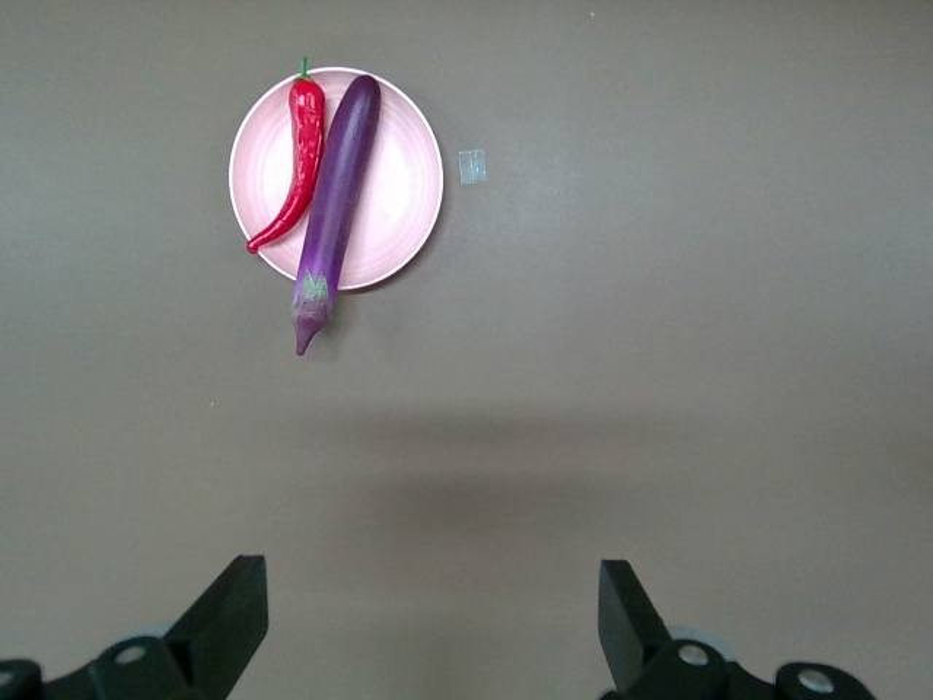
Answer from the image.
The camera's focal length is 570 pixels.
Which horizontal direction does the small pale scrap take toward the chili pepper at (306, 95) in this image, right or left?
left
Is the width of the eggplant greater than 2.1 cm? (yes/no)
Yes.
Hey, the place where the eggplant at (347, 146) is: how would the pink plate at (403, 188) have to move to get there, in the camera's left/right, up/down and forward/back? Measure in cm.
4.4 left; 2.7 up; 3.6 back
